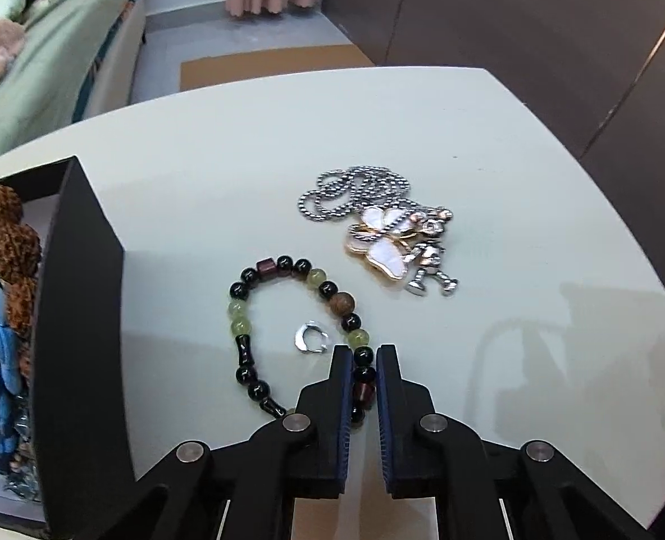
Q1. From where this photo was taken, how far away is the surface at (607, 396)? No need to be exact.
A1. Approximately 13 cm.

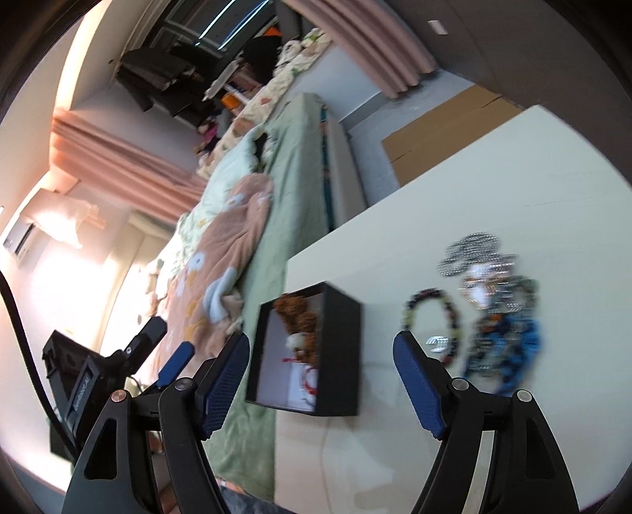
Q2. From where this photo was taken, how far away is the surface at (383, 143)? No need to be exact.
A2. Approximately 114 cm.

